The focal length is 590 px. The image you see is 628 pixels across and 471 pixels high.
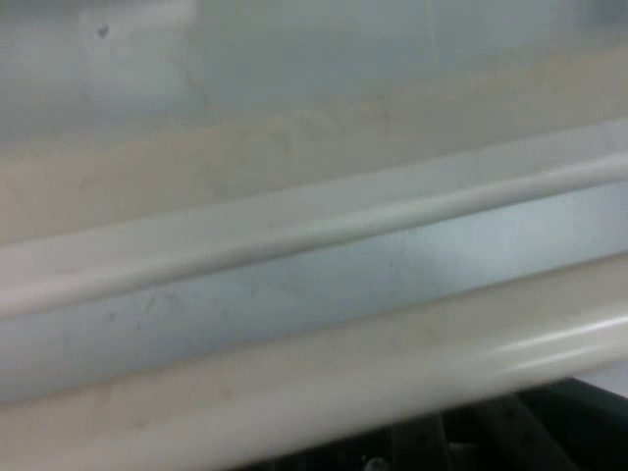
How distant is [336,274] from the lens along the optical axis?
27.0 cm

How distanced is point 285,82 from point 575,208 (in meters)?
0.149

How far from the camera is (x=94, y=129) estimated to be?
275mm

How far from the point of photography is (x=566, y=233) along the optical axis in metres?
0.279

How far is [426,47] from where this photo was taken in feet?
0.955

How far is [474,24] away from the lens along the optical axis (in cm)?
29.5

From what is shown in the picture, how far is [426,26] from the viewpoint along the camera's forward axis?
294 millimetres

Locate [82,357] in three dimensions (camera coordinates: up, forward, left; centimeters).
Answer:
(-5.3, 25.8, 10.0)

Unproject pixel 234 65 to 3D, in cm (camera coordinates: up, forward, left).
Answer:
(8.1, 28.5, 3.9)

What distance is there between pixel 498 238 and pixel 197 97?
15.6 cm

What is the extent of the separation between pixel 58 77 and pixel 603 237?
26.5 centimetres

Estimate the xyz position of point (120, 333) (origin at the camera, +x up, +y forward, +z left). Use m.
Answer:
(-0.043, 0.262, 0.085)

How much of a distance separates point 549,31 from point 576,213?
0.092 m

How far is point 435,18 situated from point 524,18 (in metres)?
0.045

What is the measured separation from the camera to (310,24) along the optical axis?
0.291 m

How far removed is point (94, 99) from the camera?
278 mm

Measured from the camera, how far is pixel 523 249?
0.276 meters

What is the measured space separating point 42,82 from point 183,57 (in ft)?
0.216
